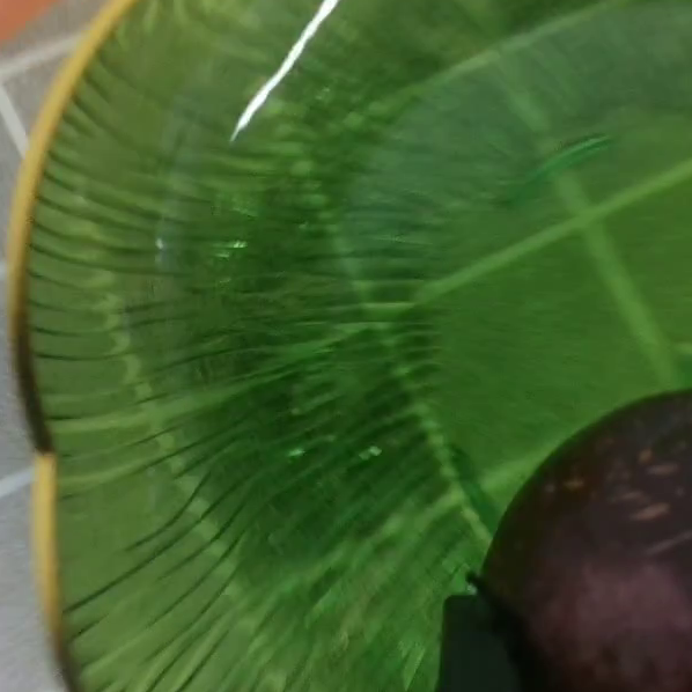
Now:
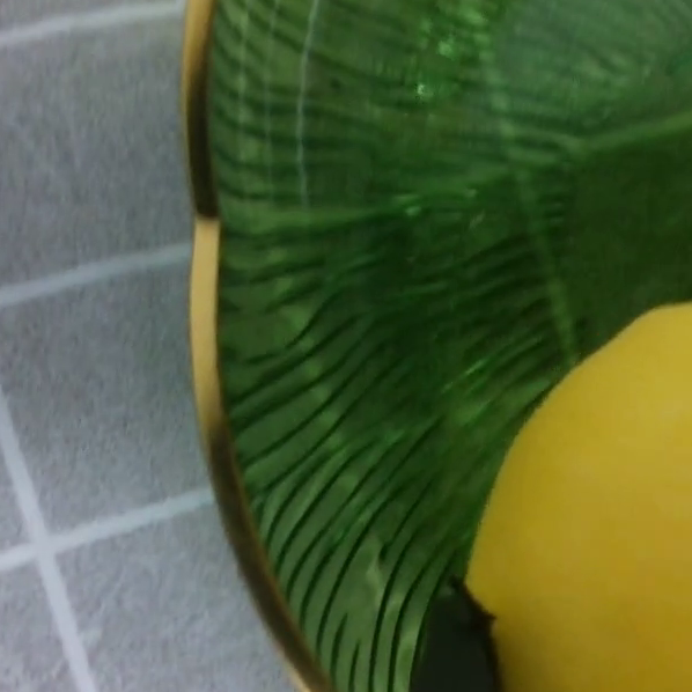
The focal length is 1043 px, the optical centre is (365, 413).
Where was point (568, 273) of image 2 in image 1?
[437, 403]
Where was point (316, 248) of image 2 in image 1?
[194, 431]
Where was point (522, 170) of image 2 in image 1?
[380, 322]
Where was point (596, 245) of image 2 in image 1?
[460, 373]
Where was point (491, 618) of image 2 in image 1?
on the gripper
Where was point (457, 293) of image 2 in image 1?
[335, 441]
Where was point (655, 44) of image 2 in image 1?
[490, 183]
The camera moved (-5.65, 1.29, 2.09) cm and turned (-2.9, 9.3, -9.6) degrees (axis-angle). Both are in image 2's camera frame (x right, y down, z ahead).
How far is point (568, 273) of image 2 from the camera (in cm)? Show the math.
Match in image 1: (437, 403)
Lens distortion: small
Corrected for the turn = (437, 403) rotated by (2.9, -9.3, 9.6) degrees = (273, 348)
Parallax in x = 273 − 568 = -295 px
Pixels from centre = 273 − 365 = -92 px
Depth = (focal length × move right − pixels from centre × move ahead) / parallax = (1043 × (-5.65) − (-92) × 2.09) / (-295) = (-5892.95 − (-192.28)) / (-295) = -5700.67 / (-295) = 19.3 cm
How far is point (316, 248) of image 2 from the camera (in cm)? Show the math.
Match in image 1: (194, 431)
Lens distortion: small
Corrected for the turn = (194, 431) rotated by (2.9, -9.3, 9.6) degrees = (18, 333)
Parallax in x = 18 − 316 = -298 px
Pixels from centre = 18 − 365 = -347 px
Depth = (focal length × move right − pixels from centre × move ahead) / parallax = (1043 × (-5.65) − (-347) × 2.09) / (-298) = (-5892.95 − (-725.23)) / (-298) = -5167.72 / (-298) = 17.3 cm
